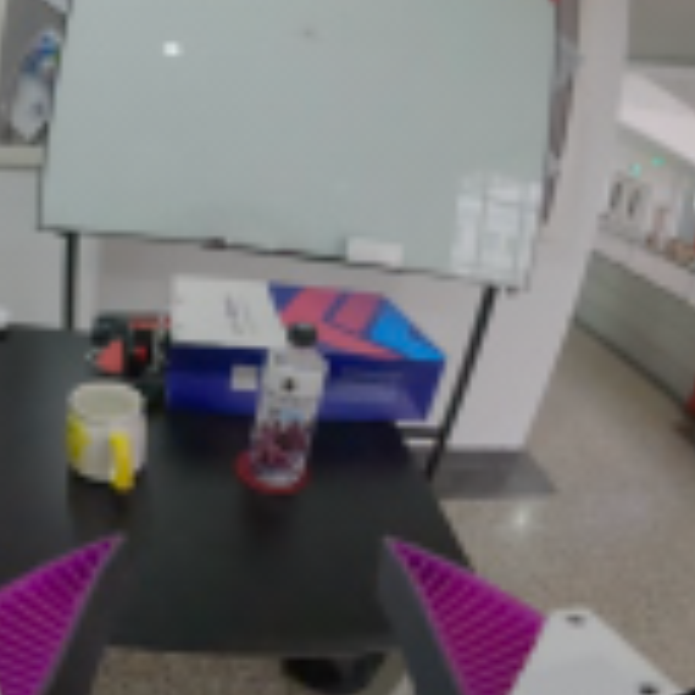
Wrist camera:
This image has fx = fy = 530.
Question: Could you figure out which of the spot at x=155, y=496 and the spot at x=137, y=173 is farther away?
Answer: Out of the spot at x=155, y=496 and the spot at x=137, y=173, the one further from the camera is the spot at x=137, y=173.

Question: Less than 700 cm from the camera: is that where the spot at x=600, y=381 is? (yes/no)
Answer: Yes.

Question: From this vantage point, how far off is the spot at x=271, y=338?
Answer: The estimated depth of the spot at x=271, y=338 from the camera is 76.7 cm.

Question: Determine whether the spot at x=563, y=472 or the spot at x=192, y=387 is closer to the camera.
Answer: Between the spot at x=563, y=472 and the spot at x=192, y=387, the lens is nearest to the spot at x=192, y=387.

